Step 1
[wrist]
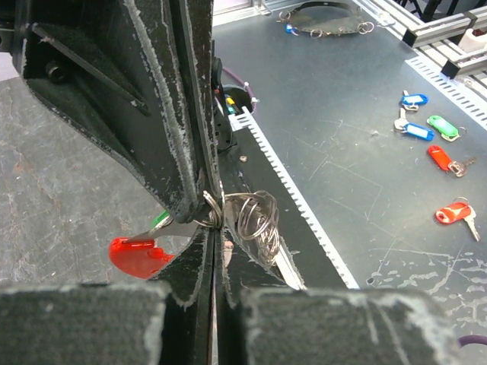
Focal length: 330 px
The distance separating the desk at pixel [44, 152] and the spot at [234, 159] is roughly 32.3cm.
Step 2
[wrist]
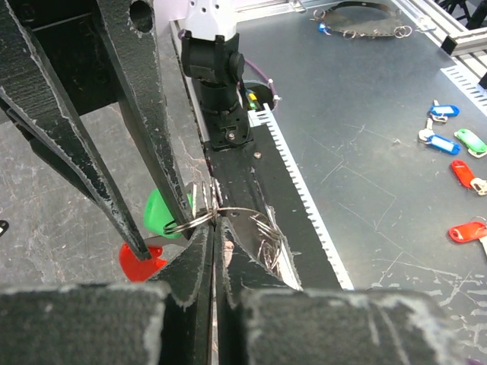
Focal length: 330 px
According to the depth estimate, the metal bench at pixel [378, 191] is 48.7cm from the camera.
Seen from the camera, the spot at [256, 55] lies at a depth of 66.8cm.
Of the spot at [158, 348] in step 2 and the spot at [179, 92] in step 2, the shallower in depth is the spot at [158, 348] in step 2.
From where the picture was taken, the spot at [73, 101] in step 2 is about 14.1cm away.
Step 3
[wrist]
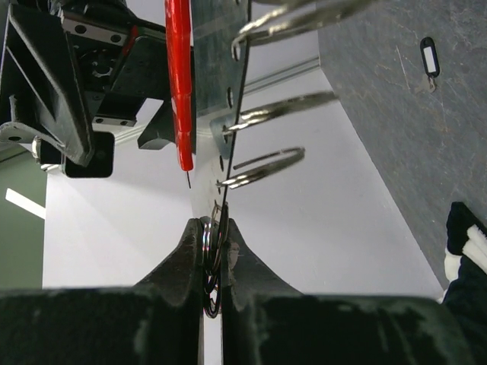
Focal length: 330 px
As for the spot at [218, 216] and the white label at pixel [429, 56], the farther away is the white label at pixel [429, 56].
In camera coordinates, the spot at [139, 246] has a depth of 84.5cm.
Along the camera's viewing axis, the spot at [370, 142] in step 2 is 53.9cm out.
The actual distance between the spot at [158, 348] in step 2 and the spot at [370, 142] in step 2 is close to 55.5cm.
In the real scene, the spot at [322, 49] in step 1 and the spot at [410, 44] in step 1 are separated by 17.8cm, point to point.
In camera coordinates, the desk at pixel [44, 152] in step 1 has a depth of 52.9cm.
